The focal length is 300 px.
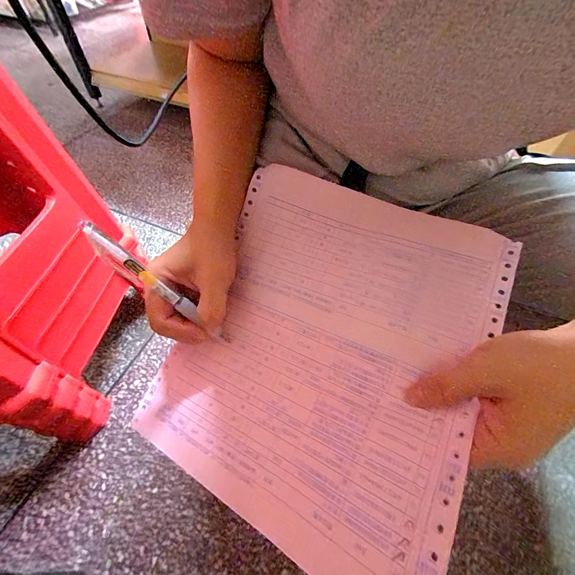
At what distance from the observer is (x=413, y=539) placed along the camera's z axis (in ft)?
0.516

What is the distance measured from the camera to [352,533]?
0.563 feet

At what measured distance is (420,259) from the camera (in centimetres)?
24.8

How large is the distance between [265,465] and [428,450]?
0.359 feet

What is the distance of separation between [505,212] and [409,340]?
0.179m

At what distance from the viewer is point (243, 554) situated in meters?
0.397

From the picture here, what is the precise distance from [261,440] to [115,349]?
1.453ft

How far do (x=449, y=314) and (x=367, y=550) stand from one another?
15.6 cm

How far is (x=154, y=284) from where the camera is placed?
216 mm

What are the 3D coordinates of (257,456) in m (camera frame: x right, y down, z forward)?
(-0.021, 0.123, 0.218)

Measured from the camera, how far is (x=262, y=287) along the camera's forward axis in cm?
27.5

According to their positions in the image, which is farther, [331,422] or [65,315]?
[65,315]

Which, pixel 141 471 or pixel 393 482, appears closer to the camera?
pixel 393 482

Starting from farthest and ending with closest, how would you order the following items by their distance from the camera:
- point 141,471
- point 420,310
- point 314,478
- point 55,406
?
point 141,471, point 55,406, point 420,310, point 314,478

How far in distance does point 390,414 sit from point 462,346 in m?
0.068

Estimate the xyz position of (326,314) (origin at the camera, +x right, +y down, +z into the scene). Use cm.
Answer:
(3.2, 2.2, 24.9)

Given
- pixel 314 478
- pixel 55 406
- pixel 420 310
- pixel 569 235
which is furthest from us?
pixel 55 406

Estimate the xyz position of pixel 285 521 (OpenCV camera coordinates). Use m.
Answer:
(-0.001, 0.148, 0.190)

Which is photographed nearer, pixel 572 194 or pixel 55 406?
pixel 572 194

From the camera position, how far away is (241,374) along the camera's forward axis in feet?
0.825

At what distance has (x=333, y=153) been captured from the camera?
294 mm

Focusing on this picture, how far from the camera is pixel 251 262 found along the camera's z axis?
0.932 ft

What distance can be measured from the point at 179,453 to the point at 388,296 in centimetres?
20.5
